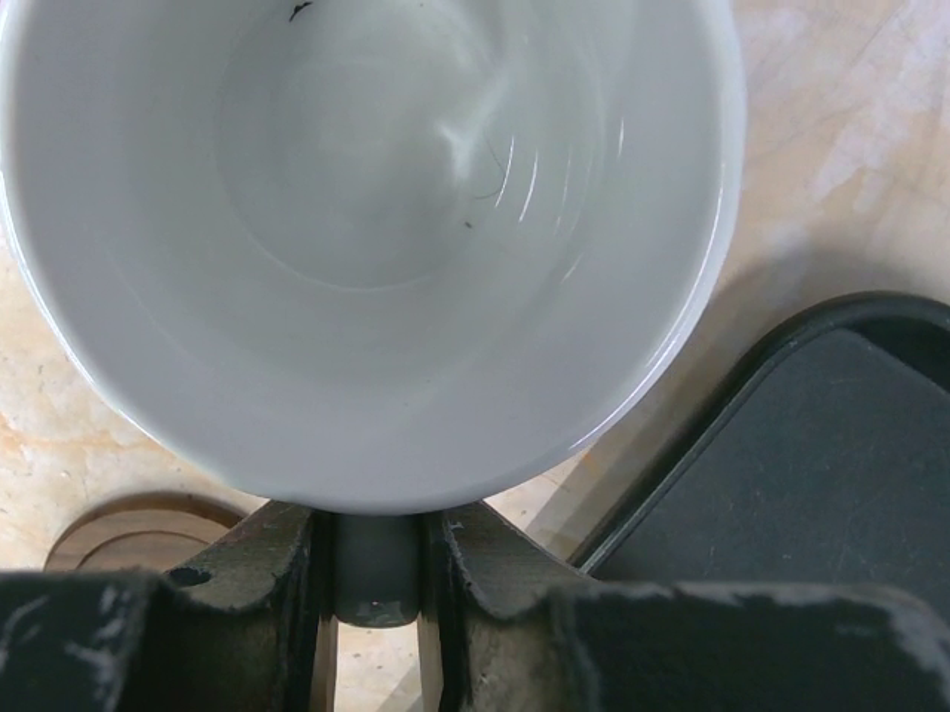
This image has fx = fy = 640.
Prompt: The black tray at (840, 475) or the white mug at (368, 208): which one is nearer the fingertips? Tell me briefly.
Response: The closer one is the white mug.

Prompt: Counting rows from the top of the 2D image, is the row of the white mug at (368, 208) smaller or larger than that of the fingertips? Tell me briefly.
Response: The row number is smaller for the white mug at (368, 208).

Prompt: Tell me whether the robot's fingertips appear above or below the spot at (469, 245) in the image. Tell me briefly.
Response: In the image, the robot's fingertips are below the spot at (469, 245).

